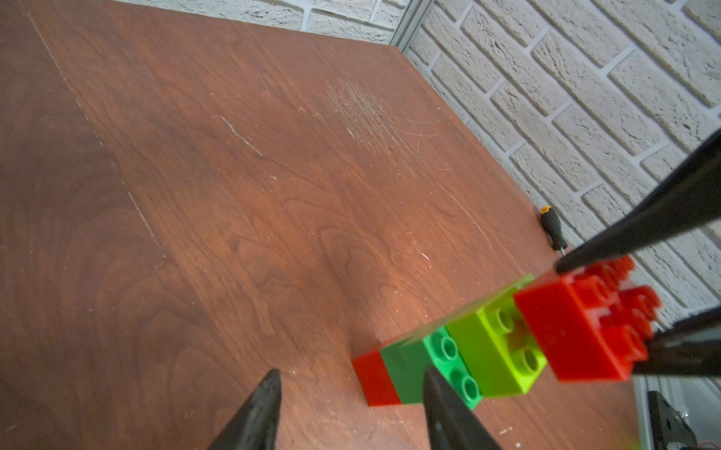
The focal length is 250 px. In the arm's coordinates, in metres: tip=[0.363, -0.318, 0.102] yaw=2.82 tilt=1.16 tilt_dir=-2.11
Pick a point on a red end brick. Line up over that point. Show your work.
Red end brick: at (376, 383)
Where the gripper would land: (294, 398)
Offset right in the picture ≈ 0.048 m
Offset up in the picture ≈ 0.008 m
Picture right, in the arm's axes = (cos(yaw), sin(yaw)) = (cos(2.82), sin(2.82)) = (-0.949, 0.316)
Picture up, in the arm's axes = (-sin(yaw), cos(yaw)) = (-0.316, -0.949)
Move = offset right × picture right + offset up × picture up = 0.048 × (-0.949, 0.316) + 0.008 × (-0.316, -0.949) = (-0.048, 0.008) m
Target = tip + move = (0.363, -0.318) + (-0.048, 0.008) = (0.315, -0.310) m
Distance to move = √((-0.048)² + 0.008²) = 0.049 m
Already lined up (within 0.02 m)? 0.049 ≥ 0.02, so no
